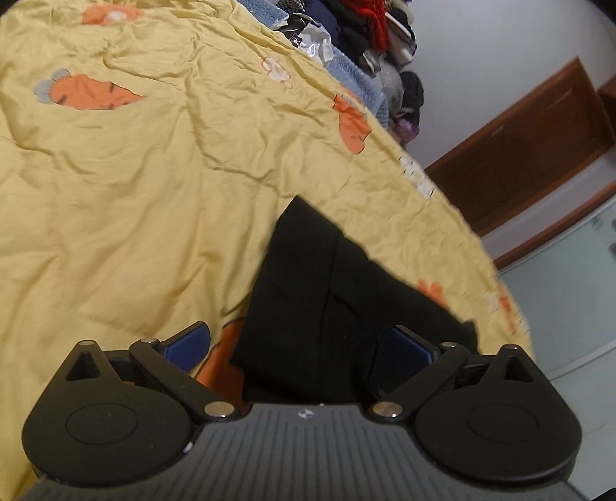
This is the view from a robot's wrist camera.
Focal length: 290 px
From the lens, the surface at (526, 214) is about 207.6 cm away.
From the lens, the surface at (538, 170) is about 188.4 cm away.
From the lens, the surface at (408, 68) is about 177.6 cm away.
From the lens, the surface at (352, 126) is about 43.2 cm away.
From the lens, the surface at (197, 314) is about 14.8 cm away.
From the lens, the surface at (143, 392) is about 6.3 cm away.
